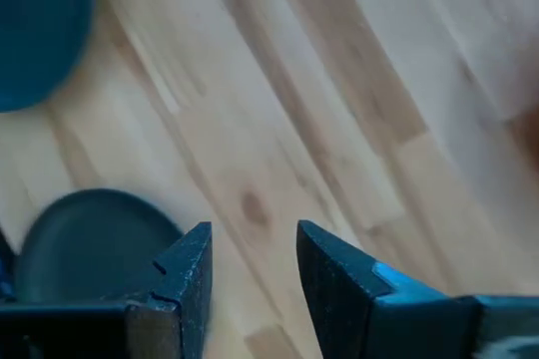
What left-right and up-down translation of the end effector aligns it with the light blue plate seen at 1,46, leaving depth alone?
To center the light blue plate seen at 1,46 on the tool axis, the gripper moves 9.2 inches to the left and 2.7 inches up.

Tool tip moves 6 inches along its heading. Still short of the light blue plate seen at 1,46 afterwards?
Yes

